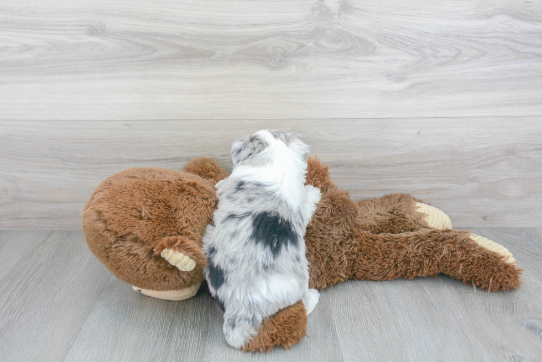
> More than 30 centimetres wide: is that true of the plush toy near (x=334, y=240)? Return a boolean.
False
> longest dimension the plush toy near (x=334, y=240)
About 52.0 centimetres
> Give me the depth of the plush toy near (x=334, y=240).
About 56.5 centimetres
